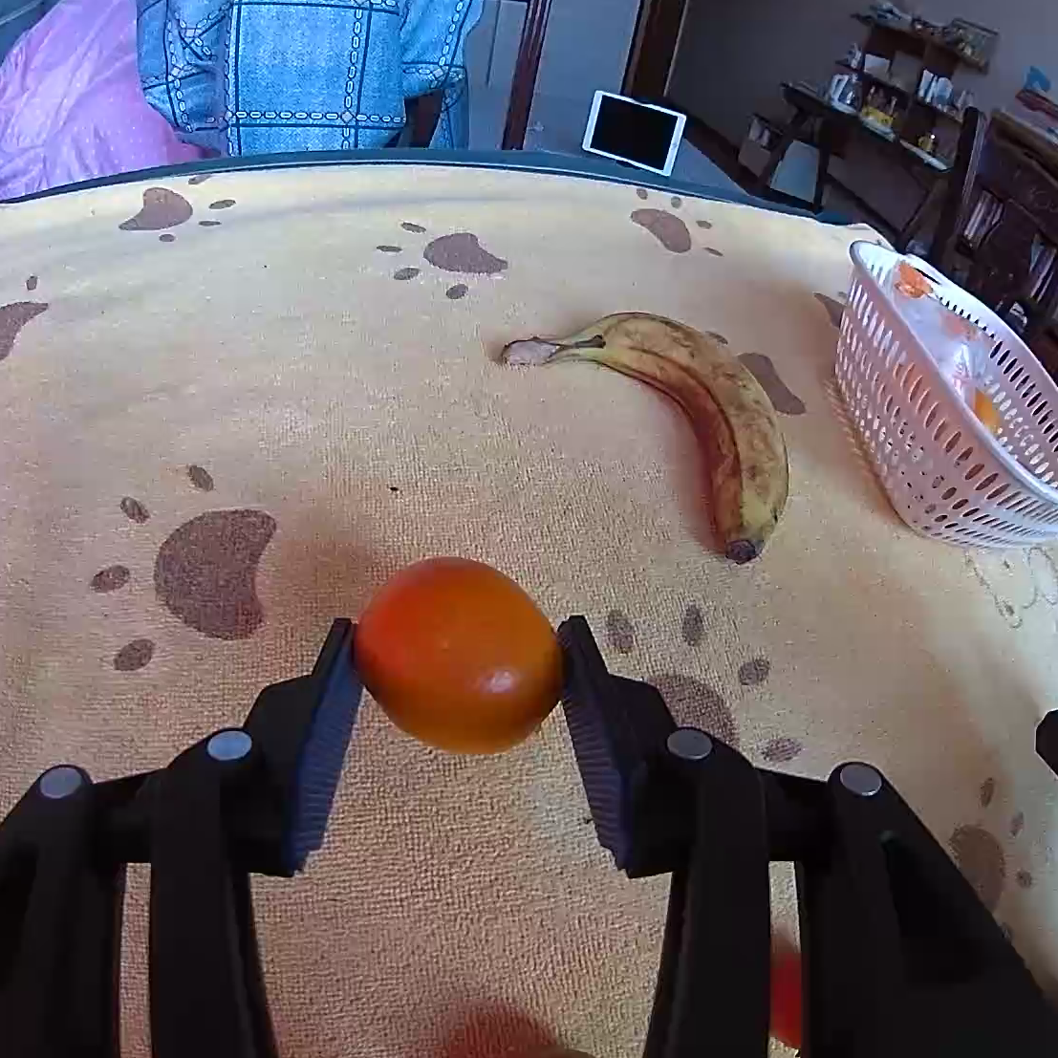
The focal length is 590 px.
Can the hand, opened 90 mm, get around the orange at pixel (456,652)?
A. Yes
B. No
A. Yes
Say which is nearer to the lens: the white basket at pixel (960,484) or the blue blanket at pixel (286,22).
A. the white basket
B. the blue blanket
A. the white basket
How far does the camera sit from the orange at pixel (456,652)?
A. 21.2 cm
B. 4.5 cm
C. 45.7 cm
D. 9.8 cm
D. 9.8 cm
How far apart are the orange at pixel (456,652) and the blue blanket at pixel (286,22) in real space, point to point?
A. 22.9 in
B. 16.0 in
A. 22.9 in
